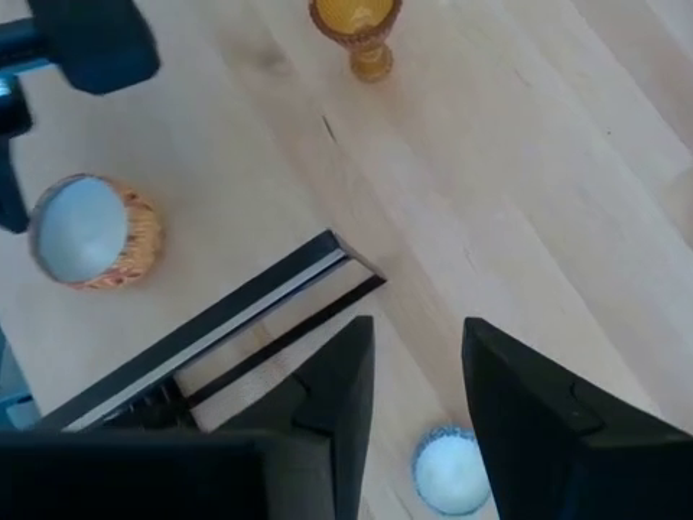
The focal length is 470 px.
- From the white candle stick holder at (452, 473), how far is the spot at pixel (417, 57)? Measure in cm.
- Around 34.8cm.
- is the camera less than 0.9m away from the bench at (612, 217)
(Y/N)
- Y
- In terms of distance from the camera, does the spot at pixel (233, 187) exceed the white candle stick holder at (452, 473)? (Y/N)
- N
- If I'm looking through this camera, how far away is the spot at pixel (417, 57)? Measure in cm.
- Its depth is about 41.5cm.
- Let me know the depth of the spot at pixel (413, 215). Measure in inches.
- It's roughly 15.7in from the lens.
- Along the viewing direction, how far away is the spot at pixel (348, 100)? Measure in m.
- Estimated at 0.422m.
